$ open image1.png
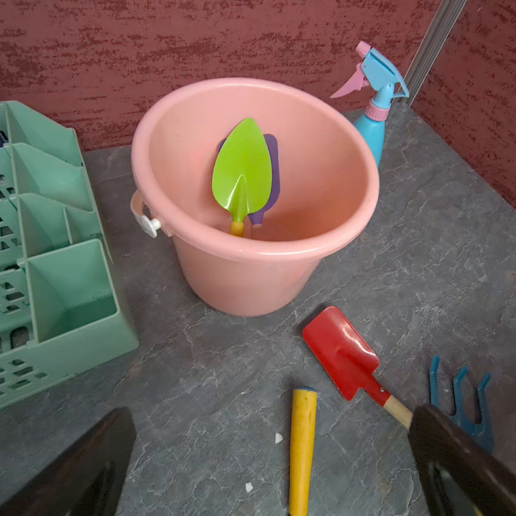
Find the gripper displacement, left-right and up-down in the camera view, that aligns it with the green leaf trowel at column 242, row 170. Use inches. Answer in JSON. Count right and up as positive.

{"right_in": -1.4, "up_in": 0.6}

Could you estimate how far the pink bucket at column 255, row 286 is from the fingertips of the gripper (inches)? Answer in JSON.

{"answer_in": 7.3}

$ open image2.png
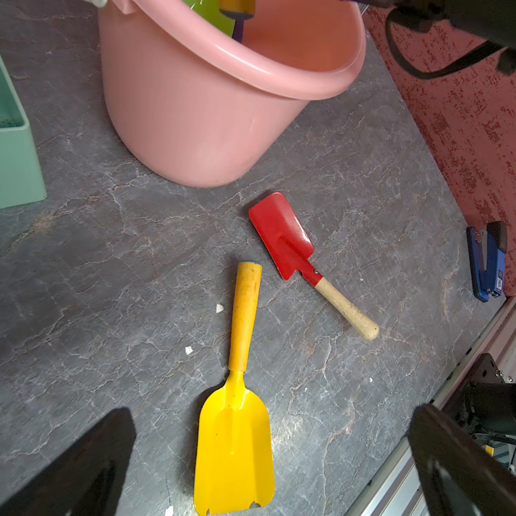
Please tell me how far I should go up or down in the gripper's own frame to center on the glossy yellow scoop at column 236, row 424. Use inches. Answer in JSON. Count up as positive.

{"up_in": -6.4}

